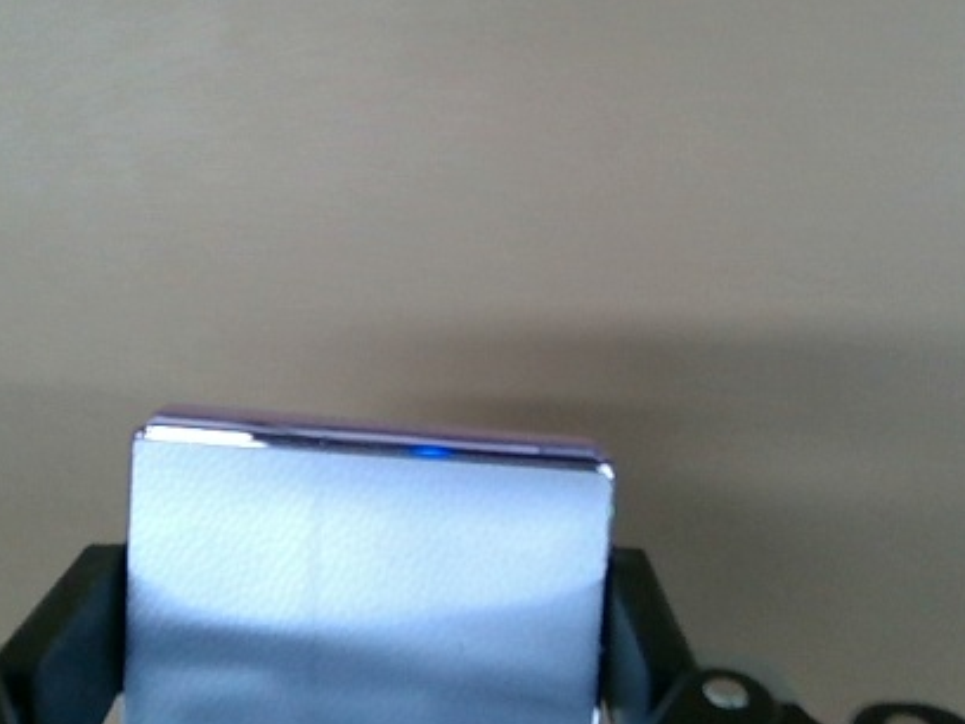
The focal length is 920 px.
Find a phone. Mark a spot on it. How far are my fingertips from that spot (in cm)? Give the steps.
Where the fingertips would meet: at (373, 583), depth ≈ 16.4 cm
Phone: at (363, 630), depth ≈ 13.8 cm
Ahead = object depth − fingertip depth = 13.8 − 16.4 = -2.6 cm
Right of the fingertips ≈ 0.0 cm
Down from the fingertips ≈ -0.2 cm
Distance = √(ahead² + right² + down²) = √((-2.6)² + 0.0² + (-0.2)²) = 2.6 cm
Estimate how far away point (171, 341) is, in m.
0.279
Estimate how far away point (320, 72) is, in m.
0.273
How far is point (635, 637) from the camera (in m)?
0.123
